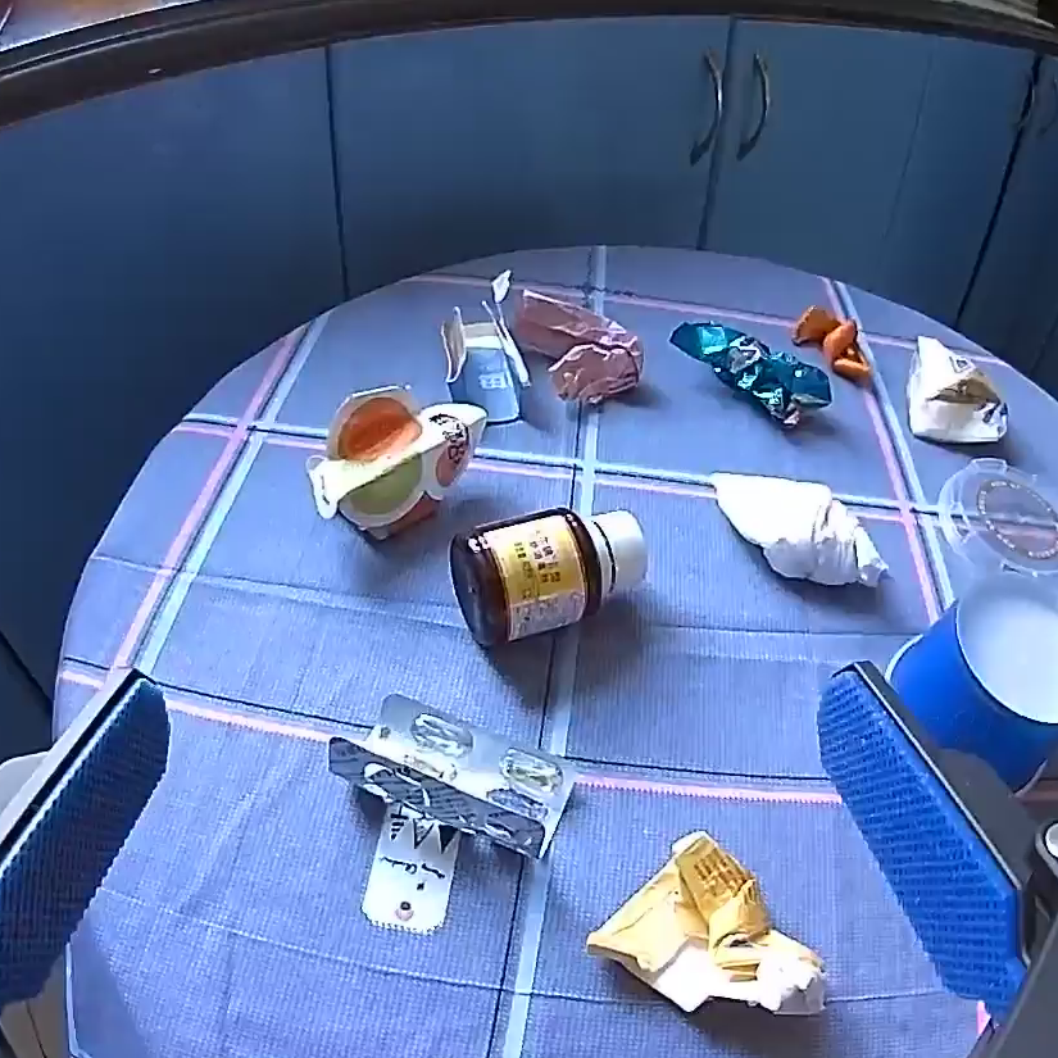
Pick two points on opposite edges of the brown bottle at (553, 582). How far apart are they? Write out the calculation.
Physical size ~ 4.4 cm
Endpoints: (532, 512), (567, 628)
Size in pixels = sqrt((567 - 532)**2 + (628 - 512)**2) = 121 px
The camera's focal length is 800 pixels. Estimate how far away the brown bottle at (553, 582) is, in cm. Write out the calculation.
Depth = focal length * physical size / size in pixels = 800 * 4.4 / 121 = 29.1 cm
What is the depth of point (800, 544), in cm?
30.6
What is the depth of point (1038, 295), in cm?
133.7
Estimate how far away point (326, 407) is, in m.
0.396
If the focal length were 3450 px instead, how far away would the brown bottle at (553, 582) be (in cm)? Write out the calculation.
Depth = focal length * physical size / size in pixels = 3450 * 4.4 / 121 = 125.5 cm
